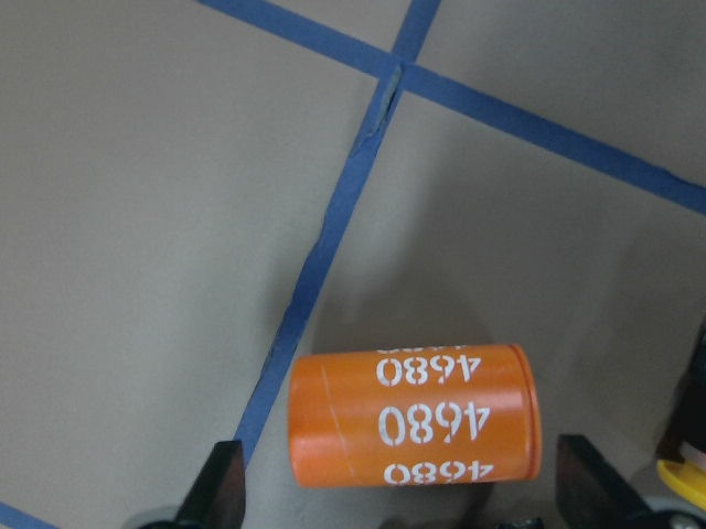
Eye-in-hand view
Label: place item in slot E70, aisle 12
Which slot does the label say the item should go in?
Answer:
The item should go in slot E70.
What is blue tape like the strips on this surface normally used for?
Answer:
Masking or marking out areas
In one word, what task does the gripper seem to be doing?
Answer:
Grasping
distance from camera to the point at x=174, y=483? In inches, please. A rough figure will do.
Answer:
approximately 9 inches
Compare the depth of the orange cylinder located at x=413, y=418 and the point at x=489, y=306. Which is farther?
Answer:
the point at x=489, y=306
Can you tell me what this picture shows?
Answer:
An orange cylinder printed with white numbers lies on its side near two dark gripper fingers, on a pale surface marked with strips of blue tape.
